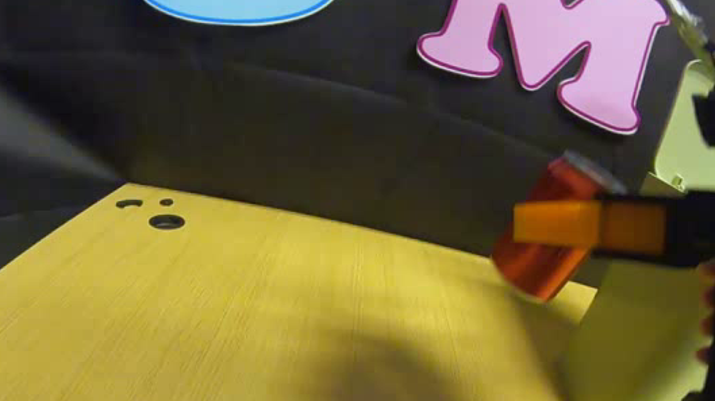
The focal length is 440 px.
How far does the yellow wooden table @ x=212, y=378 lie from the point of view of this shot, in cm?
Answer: About 32.9 cm from the camera.
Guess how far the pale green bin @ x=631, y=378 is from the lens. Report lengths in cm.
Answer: Maybe 31.7 cm.
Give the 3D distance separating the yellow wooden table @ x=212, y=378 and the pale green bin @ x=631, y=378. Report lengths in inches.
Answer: roughly 15.3 in
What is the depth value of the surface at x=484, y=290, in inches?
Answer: I'd say 24.4 in.
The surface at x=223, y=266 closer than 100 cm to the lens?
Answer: Yes
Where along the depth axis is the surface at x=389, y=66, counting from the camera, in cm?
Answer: The surface at x=389, y=66 sits about 58.2 cm away.
